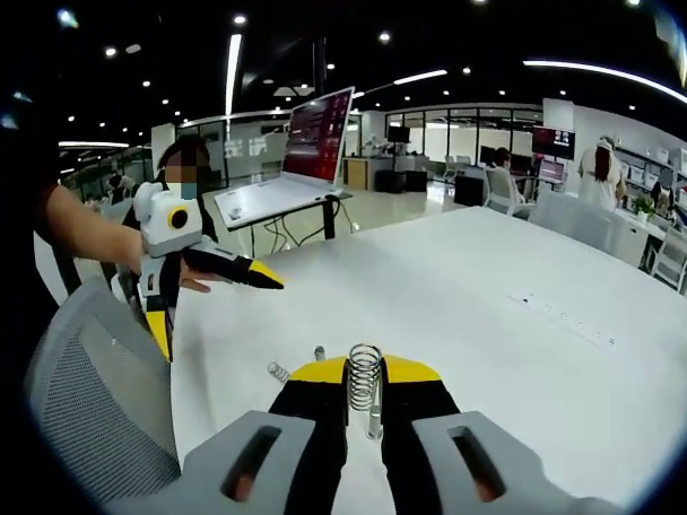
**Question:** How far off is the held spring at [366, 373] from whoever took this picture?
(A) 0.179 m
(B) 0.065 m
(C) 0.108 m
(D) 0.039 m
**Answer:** C

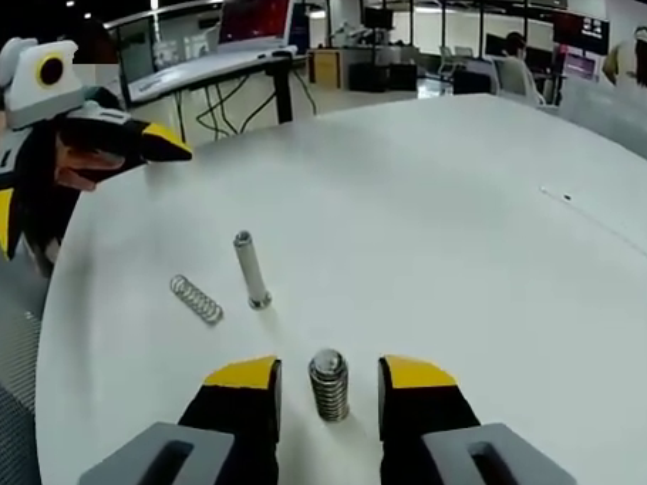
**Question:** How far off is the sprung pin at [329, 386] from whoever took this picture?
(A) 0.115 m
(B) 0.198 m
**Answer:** A

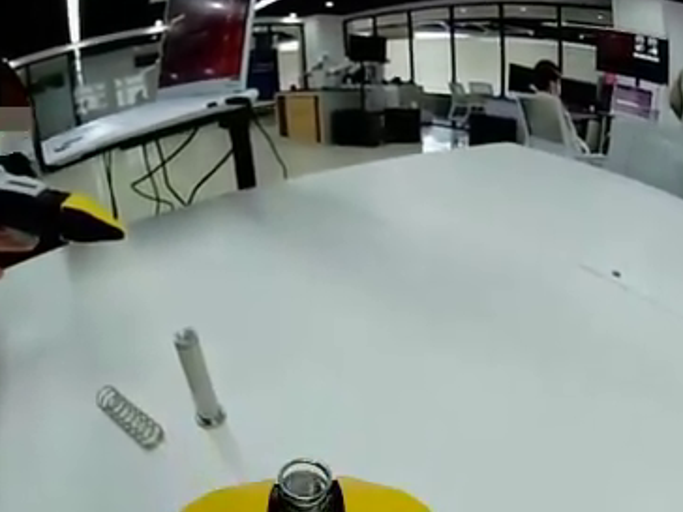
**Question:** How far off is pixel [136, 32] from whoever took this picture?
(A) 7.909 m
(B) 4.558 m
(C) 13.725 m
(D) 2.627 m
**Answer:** B

